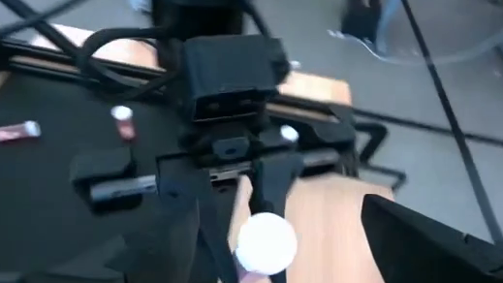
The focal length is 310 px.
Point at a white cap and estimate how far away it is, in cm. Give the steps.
Pixel: (266, 249)
Endpoints: (261, 274), (273, 214)
Size in pixels = sqrt((273 - 261)^2 + (274 - 214)^2) = 61 px
Real size: about 2.7 cm
Distance from the camera = focal length * real size / size in pixels = 310 * 2.7 / 61 = 13.7 cm
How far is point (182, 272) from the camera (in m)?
0.087
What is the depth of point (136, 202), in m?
0.217
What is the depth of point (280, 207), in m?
0.195
